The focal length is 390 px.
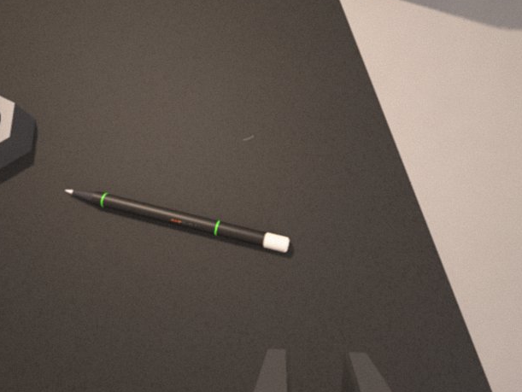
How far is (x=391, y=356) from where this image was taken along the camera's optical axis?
19.8cm

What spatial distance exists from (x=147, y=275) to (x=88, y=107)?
0.119m

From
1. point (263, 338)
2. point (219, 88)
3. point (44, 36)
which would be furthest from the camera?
point (44, 36)

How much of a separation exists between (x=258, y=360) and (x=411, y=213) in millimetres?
116

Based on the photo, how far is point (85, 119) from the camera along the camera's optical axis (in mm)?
250

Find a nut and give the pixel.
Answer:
(9,132)

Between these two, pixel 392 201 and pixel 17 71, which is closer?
pixel 392 201

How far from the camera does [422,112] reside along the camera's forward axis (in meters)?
0.237

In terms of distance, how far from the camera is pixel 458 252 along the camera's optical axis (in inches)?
8.33

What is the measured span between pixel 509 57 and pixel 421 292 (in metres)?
0.162

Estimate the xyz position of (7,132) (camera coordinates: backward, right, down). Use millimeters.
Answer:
(-227, -148, -37)

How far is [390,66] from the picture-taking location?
0.813 feet

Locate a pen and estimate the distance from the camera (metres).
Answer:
(185,219), 0.218 metres

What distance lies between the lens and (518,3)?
0.838 feet

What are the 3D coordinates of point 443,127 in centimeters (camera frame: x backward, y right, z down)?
(-23.3, 11.0, -4.1)

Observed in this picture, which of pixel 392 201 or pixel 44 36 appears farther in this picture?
pixel 44 36

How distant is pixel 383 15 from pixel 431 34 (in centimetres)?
3.4

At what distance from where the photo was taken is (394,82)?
0.244 metres

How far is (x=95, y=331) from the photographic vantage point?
21.1 cm
